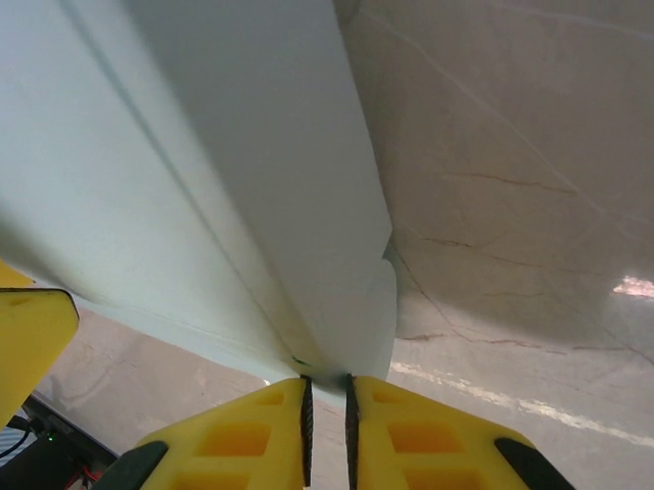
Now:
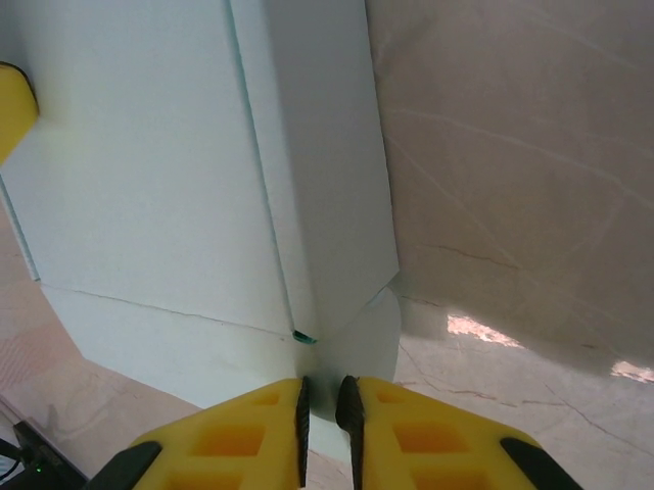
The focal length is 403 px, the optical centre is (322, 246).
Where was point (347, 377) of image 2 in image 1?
on the gripper
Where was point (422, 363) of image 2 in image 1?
[452, 313]
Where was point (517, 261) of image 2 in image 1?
[576, 185]
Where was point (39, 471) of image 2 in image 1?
[51, 439]
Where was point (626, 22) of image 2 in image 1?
out of view
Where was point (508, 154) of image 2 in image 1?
[572, 41]
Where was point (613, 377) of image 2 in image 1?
out of view
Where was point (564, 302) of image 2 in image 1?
[637, 231]
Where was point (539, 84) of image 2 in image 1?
out of view
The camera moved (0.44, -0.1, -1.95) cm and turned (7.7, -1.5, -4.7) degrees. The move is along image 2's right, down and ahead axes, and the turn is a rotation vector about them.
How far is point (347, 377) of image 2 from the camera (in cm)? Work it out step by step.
Match in image 1: it moves with the camera, so can't triangulate
Depth by eye: about 8.7 cm
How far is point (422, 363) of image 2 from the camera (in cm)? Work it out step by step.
Match in image 1: (452, 313)
Lens distortion: small
With the camera's turn undone = (452, 313) rotated by (-7.7, 1.5, 4.7) degrees = (460, 383)
Shift in x = 460 - 422 = 38 px
Pixels from centre = 460 - 322 = 138 px
Depth = (focal length * move right - pixels from centre * move ahead) / shift = (403 * 0.44 - 138 * (-1.95)) / 38 = (177.32 - (-269.1)) / 38 = 446.42 / 38 = 11.7 cm
